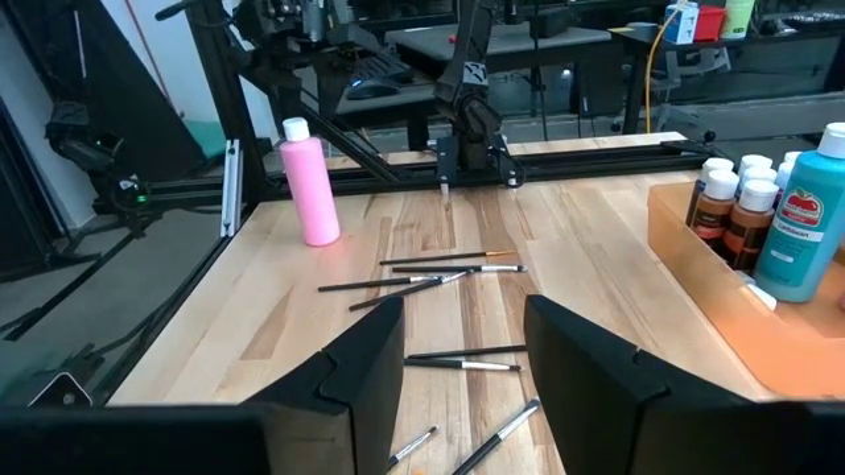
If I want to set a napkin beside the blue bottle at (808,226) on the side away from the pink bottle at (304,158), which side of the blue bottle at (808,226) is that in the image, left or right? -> right
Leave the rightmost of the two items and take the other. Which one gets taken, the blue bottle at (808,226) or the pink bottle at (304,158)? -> the pink bottle
